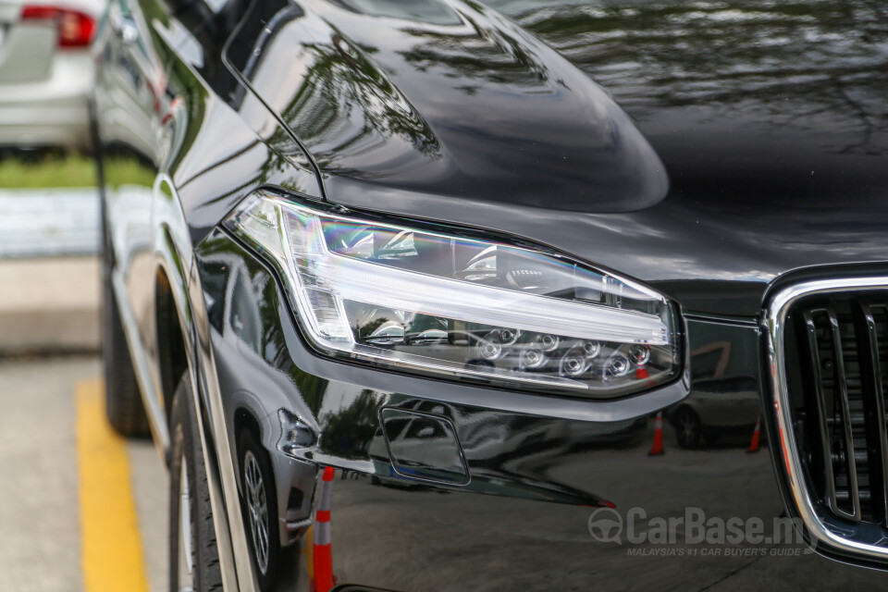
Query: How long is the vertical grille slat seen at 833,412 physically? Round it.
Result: 1ft.
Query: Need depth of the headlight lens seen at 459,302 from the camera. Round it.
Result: The depth is 7ft.
